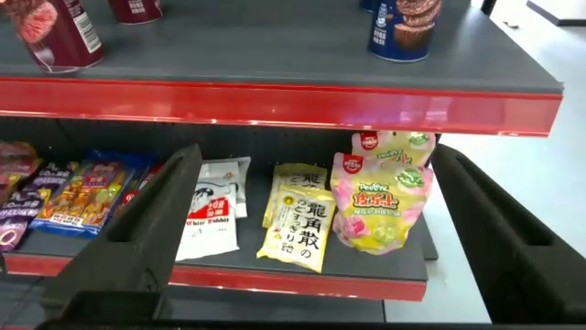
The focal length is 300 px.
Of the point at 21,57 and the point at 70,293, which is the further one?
the point at 21,57

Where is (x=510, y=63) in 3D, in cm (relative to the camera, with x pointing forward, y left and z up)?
(29.8, -21.8, 10.4)

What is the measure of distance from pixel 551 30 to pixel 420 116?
301.5 cm

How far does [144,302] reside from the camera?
0.062 meters

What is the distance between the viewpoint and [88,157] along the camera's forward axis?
2.547 feet

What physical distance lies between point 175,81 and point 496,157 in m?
1.651

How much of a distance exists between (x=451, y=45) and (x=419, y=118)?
0.119 meters

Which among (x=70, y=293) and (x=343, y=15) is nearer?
(x=70, y=293)

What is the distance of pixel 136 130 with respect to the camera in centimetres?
74.0

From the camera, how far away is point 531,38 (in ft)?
7.543

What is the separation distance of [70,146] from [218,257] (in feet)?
1.768

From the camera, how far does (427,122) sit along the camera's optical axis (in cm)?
28.6

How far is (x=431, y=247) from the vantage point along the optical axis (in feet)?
3.767

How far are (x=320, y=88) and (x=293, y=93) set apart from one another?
0.026m

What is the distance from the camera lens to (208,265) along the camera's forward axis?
23.34 inches

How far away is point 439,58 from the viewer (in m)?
0.311

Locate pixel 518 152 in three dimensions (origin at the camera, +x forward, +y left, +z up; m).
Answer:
(1.505, -1.144, 0.074)

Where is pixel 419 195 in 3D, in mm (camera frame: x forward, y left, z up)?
(513, -218, -49)

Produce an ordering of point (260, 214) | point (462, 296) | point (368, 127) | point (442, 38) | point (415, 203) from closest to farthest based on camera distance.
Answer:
point (368, 127) < point (442, 38) < point (415, 203) < point (260, 214) < point (462, 296)

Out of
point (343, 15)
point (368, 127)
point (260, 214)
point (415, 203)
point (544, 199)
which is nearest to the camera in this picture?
point (368, 127)

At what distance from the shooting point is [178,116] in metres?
0.300

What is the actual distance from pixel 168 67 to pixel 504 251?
1.026ft

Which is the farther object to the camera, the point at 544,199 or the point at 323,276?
the point at 544,199
